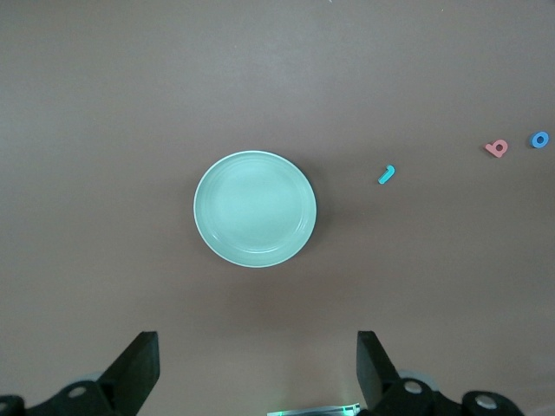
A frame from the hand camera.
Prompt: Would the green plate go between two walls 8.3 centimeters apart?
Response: no

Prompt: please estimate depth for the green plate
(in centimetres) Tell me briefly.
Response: Estimated at 55.7 centimeters.

